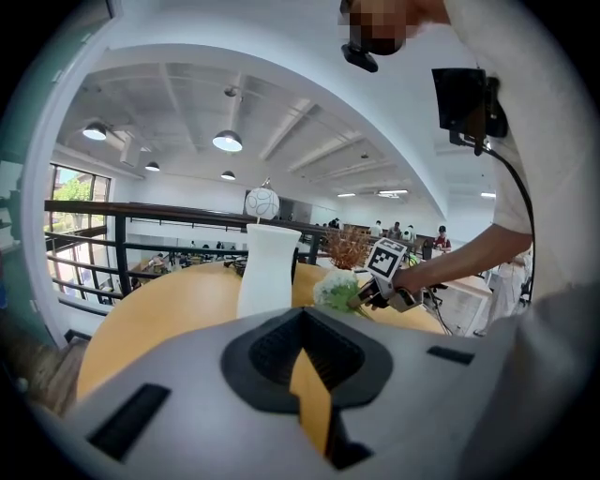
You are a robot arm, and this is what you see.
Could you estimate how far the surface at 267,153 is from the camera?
roughly 4.61 m
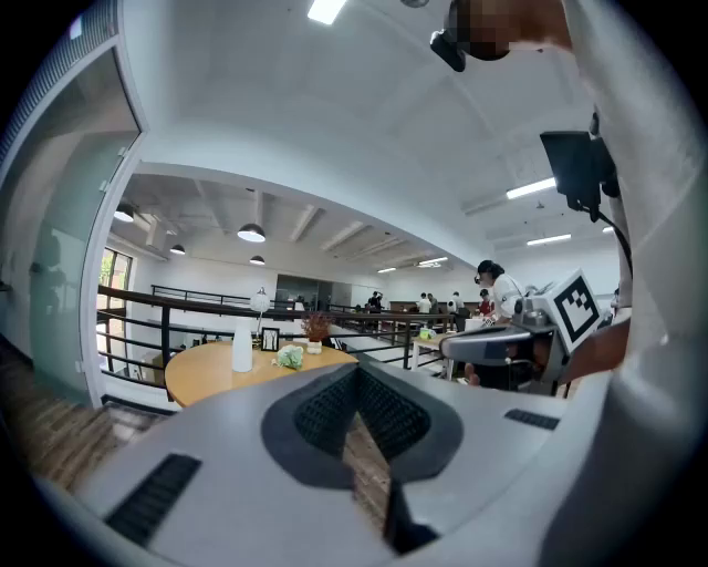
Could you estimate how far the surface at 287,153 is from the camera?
roughly 1.41 m
